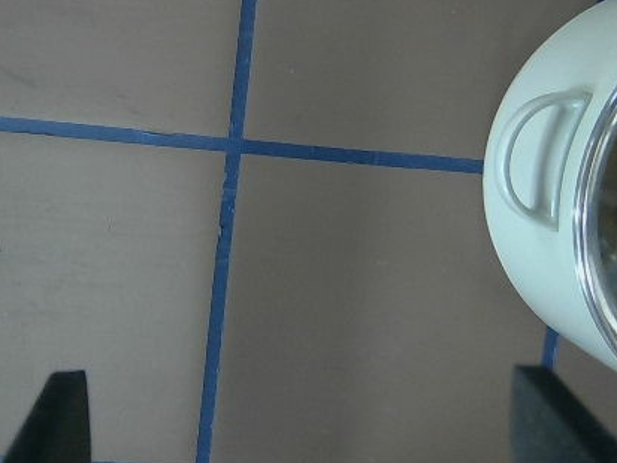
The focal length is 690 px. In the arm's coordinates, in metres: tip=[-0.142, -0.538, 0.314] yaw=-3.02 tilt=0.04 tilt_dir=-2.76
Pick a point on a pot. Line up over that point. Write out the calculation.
Pot: pixel (526, 224)
Where the gripper would land: (241, 176)
Error right in the image ≈ 0.154 m
Error up in the image ≈ -0.016 m
Image right, in the arm's axes = (cos(yaw), sin(yaw)) = (cos(-3.02), sin(-3.02)) = (-0.993, -0.121)
Image up, in the arm's axes = (-sin(yaw), cos(yaw)) = (0.121, -0.993)
Move = error right × image right + error up × image up = 0.154 × (-0.993, -0.121) + (-0.016) × (0.121, -0.993) = (-0.155, -0.003) m
Target = tip + move = (-0.142, -0.538) + (-0.155, -0.003) = (-0.297, -0.541) m
Length of the move = √((-0.155)² + (-0.003)²) = 0.155 m
Lined up already (within 0.02 m)? 0.155 ≥ 0.02, so no
